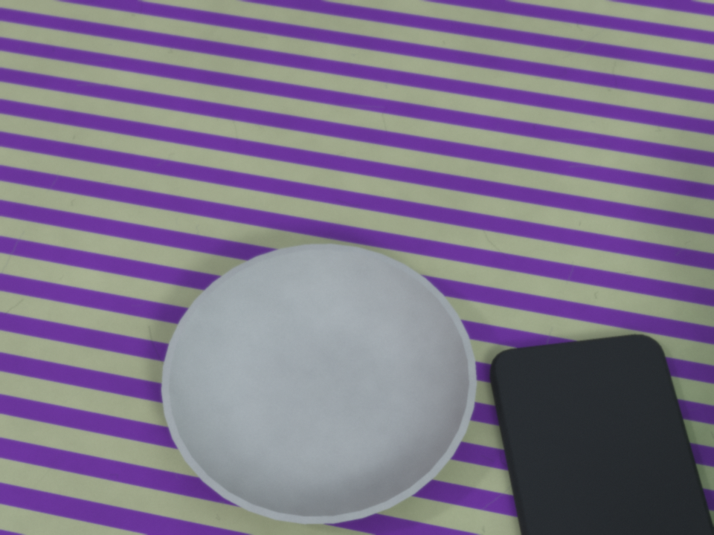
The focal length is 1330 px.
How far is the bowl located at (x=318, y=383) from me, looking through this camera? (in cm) 55.5
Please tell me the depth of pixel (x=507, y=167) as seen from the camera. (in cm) 61.9
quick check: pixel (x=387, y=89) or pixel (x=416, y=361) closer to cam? pixel (x=416, y=361)
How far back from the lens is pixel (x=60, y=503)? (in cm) 53.2
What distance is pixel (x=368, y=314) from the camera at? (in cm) 56.8
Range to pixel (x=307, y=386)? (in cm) 55.4
